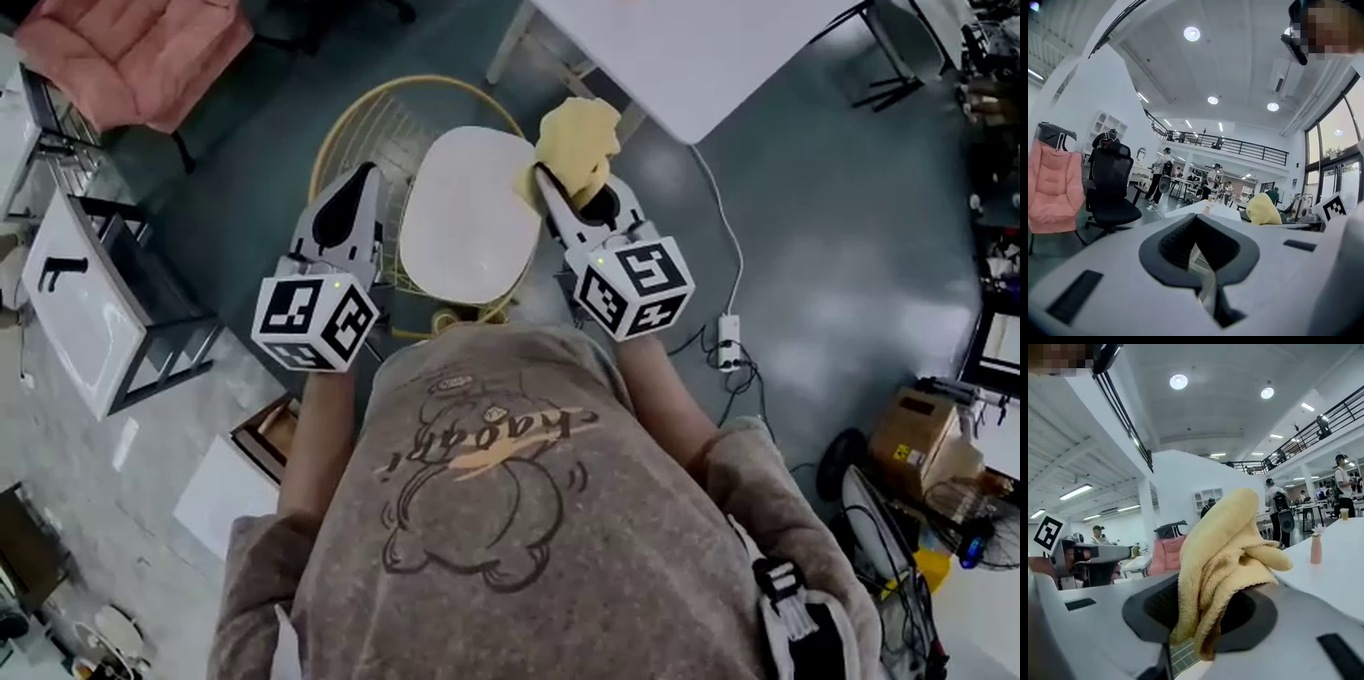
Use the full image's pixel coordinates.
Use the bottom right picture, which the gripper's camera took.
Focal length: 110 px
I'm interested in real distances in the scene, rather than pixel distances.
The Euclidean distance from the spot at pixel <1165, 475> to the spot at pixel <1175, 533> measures 2.18 m.
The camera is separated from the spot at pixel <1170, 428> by 4.57 m.
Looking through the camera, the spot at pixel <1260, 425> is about 4.26 m away.
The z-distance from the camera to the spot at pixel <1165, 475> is 3.46 m.
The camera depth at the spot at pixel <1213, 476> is 3.65 m.
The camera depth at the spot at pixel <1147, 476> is 2.74 m.
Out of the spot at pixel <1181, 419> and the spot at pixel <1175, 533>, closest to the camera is the spot at pixel <1175, 533>.
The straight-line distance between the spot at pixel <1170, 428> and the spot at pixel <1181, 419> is 0.76 m.
